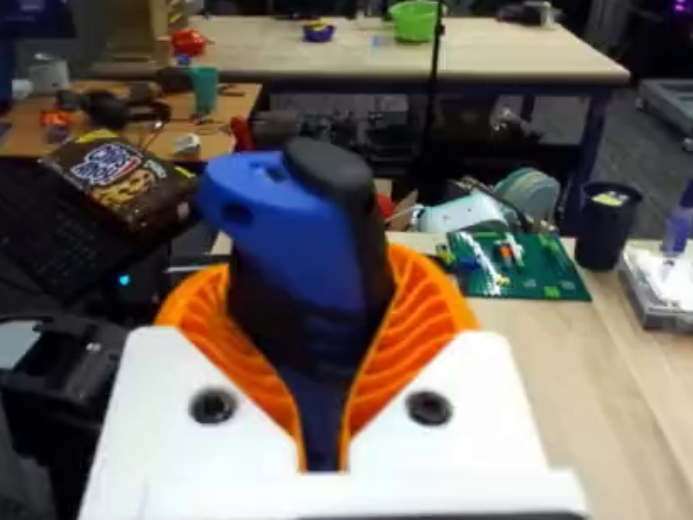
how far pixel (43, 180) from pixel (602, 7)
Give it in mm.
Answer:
5243mm
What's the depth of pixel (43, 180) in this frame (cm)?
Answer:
105.6cm
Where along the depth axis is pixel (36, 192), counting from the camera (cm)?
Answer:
103.3cm
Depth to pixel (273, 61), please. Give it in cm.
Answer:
238.2cm
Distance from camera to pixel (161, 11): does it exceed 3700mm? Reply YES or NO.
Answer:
NO
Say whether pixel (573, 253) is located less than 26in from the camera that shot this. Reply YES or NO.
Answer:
NO
